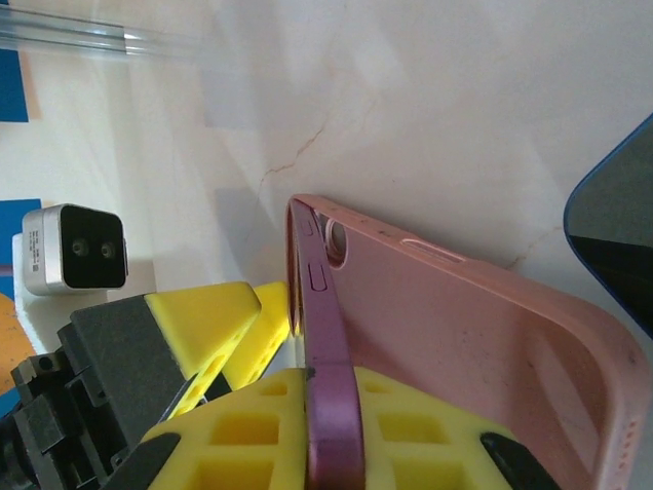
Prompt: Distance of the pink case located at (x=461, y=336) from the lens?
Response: Maybe 10 cm.

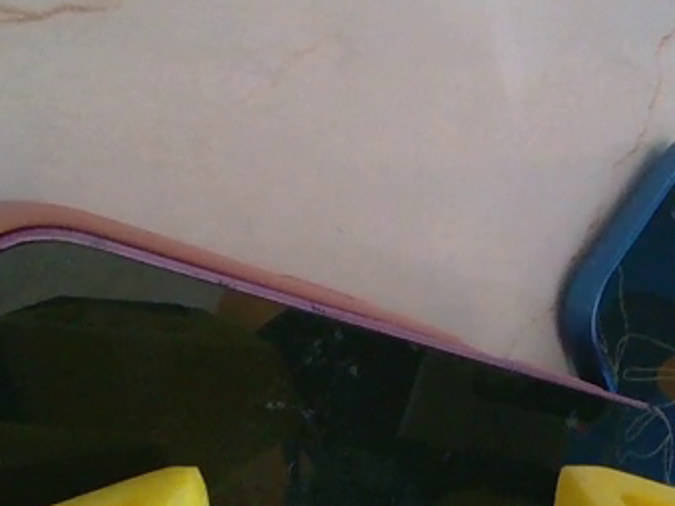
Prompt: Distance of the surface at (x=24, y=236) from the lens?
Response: Maybe 8 cm.

